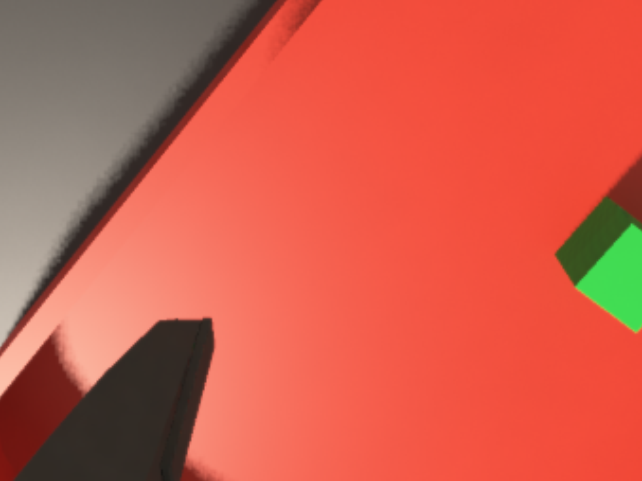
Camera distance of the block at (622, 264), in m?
Roughly 0.187 m

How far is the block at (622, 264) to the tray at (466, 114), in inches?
Roughly 1.8 in

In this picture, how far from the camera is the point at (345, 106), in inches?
Roughly 7.6 in

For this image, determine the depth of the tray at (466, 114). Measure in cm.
Roughly 19.4 cm

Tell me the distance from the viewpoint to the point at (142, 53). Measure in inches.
Roughly 7.6 in

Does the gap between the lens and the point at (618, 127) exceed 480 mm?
No

